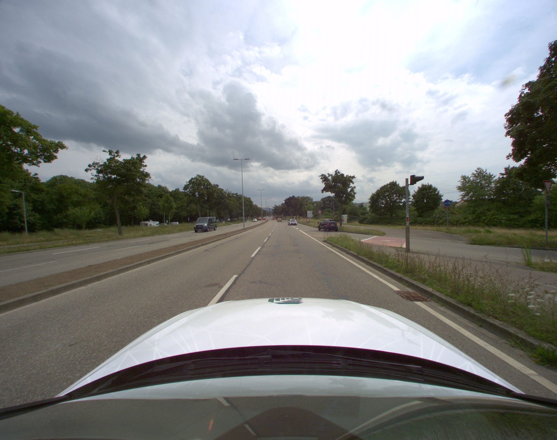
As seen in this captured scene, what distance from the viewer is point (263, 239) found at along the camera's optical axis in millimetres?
16054

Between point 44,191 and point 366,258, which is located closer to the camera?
point 366,258

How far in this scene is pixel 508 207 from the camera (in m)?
37.2

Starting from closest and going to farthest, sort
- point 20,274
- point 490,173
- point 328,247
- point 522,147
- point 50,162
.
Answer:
point 20,274
point 328,247
point 522,147
point 50,162
point 490,173

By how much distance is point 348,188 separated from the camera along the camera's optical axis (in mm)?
31281

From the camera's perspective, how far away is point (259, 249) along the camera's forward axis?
410 inches

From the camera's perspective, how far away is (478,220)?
127ft

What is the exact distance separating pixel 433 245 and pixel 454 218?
40845 mm

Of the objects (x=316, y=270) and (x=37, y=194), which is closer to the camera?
(x=316, y=270)

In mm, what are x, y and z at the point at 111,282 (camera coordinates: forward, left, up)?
(5254, 4303, -1584)

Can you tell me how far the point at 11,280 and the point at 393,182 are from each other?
6597cm

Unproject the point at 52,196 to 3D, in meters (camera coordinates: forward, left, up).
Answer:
(35.66, 39.37, 3.85)

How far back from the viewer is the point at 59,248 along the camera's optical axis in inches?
614

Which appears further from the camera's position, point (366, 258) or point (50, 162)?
point (50, 162)

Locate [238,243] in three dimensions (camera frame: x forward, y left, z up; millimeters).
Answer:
(13615, 2857, -1577)

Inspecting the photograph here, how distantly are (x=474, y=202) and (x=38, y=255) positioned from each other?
208 ft

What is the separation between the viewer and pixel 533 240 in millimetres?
11796

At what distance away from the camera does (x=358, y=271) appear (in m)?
5.98

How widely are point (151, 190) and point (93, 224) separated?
91.5 ft

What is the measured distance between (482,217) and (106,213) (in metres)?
90.8

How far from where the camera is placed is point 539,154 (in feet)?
36.2

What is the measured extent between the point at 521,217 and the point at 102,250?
56.6 m

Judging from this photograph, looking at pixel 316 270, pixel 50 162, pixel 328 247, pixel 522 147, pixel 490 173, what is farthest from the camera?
pixel 490 173
